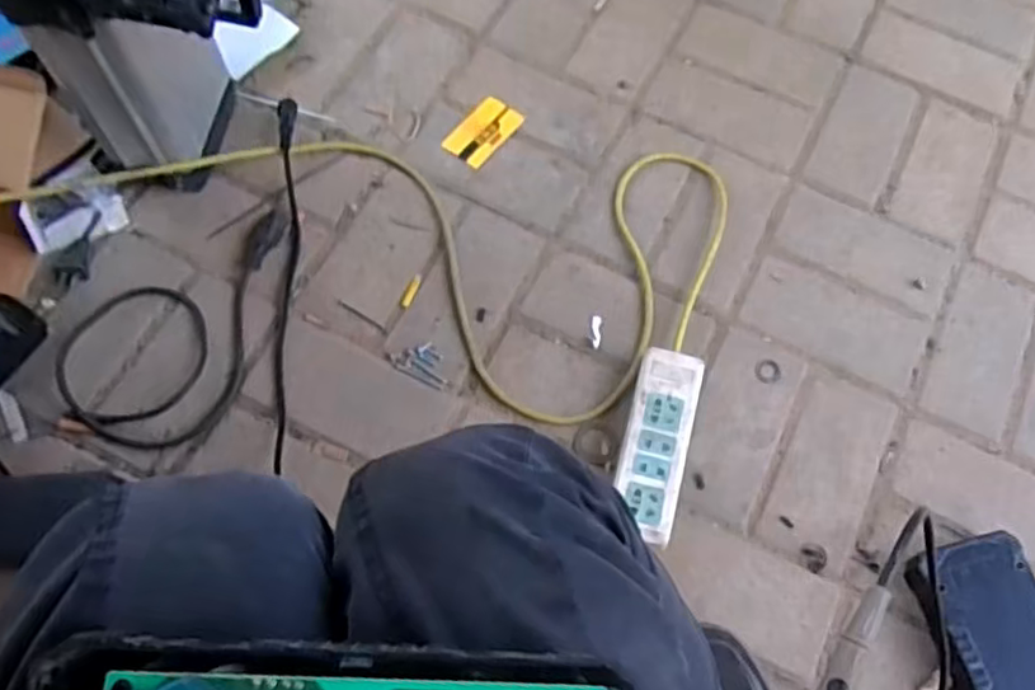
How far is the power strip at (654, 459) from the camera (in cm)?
74.7
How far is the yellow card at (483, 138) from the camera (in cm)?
87.9
